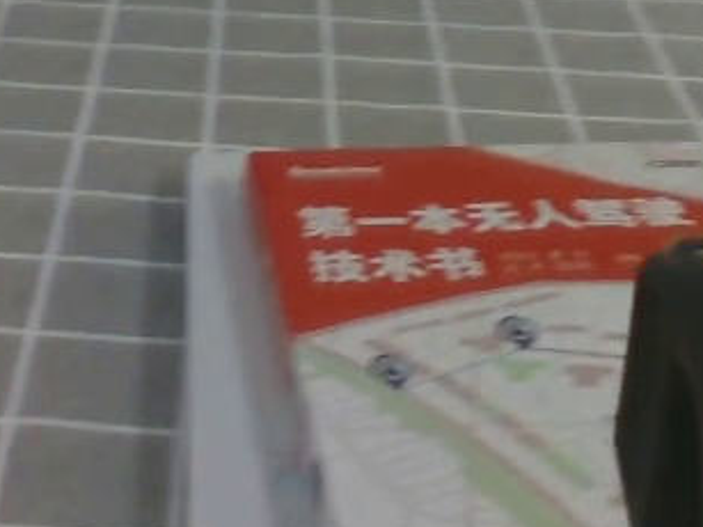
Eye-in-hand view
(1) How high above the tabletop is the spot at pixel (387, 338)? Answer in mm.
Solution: 35 millimetres
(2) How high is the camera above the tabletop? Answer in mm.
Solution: 272 millimetres
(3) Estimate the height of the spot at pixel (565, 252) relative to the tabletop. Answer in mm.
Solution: 36 millimetres
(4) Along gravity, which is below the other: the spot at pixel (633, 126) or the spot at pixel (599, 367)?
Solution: The spot at pixel (633, 126)
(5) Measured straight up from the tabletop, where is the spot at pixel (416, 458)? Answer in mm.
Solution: 35 millimetres
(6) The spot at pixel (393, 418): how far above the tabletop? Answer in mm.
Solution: 35 millimetres
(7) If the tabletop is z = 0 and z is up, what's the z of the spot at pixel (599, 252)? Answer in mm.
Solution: 36 millimetres
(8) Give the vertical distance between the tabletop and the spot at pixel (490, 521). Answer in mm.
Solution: 36 millimetres
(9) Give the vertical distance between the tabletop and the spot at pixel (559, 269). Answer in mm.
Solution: 36 millimetres
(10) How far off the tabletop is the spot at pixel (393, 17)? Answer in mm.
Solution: 0 millimetres
